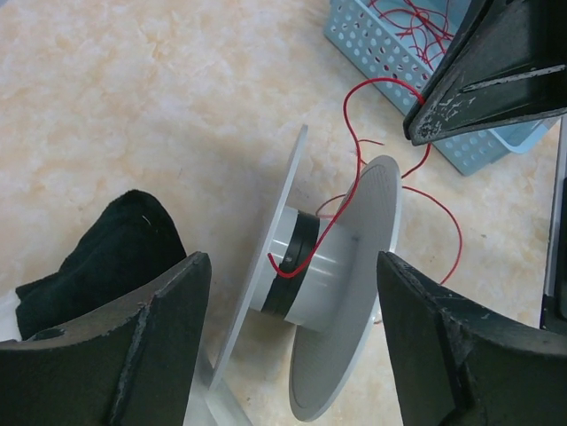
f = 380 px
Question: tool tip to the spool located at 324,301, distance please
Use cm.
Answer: 11.2cm

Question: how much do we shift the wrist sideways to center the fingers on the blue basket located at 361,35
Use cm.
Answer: Right: 8.1cm

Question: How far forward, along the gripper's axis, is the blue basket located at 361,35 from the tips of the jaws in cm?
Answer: 37.9cm

